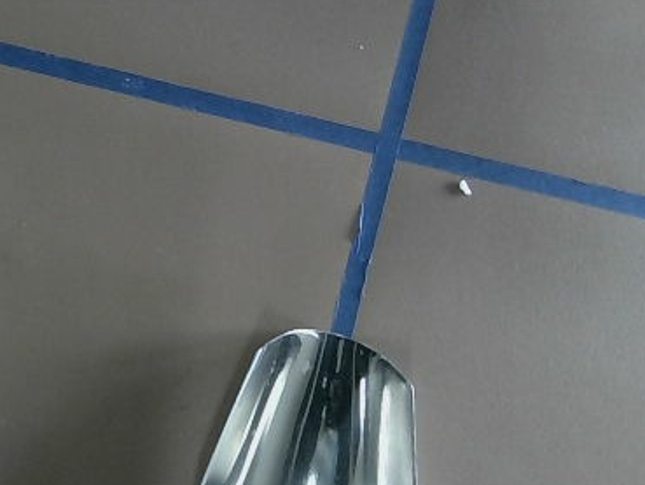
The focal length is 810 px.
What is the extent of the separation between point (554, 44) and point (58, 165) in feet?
0.775

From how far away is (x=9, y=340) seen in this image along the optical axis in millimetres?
358

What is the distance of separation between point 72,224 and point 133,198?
0.031m

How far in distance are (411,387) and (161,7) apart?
0.686ft

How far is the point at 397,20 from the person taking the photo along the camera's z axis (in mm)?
380

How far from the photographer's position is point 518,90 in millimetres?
385

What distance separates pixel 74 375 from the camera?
0.361 m

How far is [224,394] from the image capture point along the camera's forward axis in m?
0.367

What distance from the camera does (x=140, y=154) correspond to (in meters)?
0.367

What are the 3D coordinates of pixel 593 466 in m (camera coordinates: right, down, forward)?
(0.123, 0.102, 0.384)

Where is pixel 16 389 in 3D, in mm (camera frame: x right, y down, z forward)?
(-140, 67, 358)

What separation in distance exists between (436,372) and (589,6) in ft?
0.602

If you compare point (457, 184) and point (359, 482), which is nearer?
point (359, 482)

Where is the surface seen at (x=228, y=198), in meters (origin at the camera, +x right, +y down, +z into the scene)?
(-0.043, -0.020, 0.370)

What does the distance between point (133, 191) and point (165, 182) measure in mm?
15

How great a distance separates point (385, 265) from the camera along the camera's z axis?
37.7 cm

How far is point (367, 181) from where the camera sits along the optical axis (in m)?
0.377

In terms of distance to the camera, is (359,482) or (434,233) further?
(434,233)

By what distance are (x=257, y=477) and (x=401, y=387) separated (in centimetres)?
7.5

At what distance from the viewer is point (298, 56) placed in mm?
375
